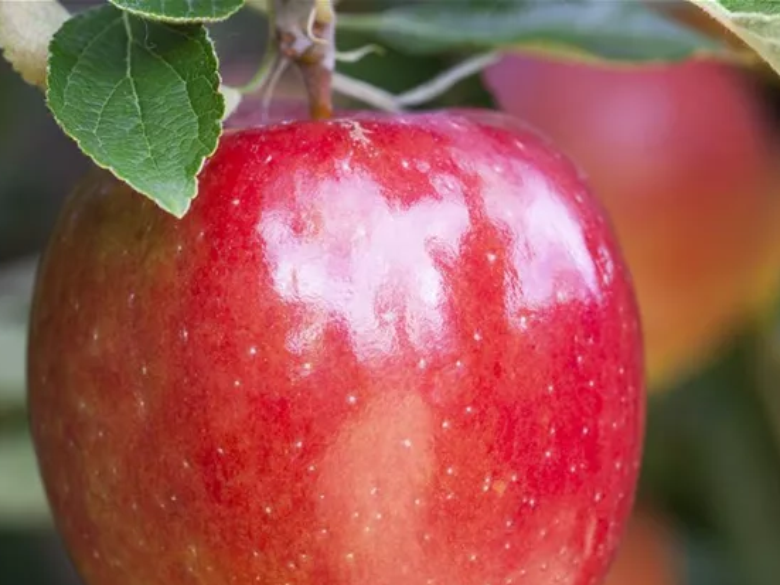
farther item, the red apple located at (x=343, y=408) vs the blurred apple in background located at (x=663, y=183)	The blurred apple in background.
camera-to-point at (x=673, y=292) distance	427 mm.
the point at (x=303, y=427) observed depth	263 mm.
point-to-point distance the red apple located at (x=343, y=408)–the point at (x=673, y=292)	174 mm.
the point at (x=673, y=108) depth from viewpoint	421 mm.
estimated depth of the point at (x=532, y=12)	316 mm.
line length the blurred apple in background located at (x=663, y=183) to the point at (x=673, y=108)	15 mm.
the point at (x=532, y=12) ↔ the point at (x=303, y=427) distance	86 mm.
